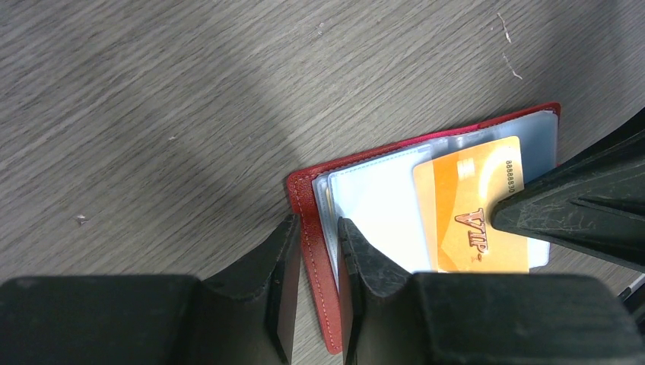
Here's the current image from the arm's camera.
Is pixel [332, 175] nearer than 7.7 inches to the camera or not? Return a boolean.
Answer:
true
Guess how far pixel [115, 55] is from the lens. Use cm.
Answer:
11.2 centimetres
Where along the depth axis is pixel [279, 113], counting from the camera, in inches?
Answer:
5.4 inches
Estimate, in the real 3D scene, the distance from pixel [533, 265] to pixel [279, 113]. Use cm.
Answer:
17.6 centimetres
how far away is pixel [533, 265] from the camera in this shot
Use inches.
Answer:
7.7 inches
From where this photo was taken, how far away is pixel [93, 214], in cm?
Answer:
12.4 centimetres
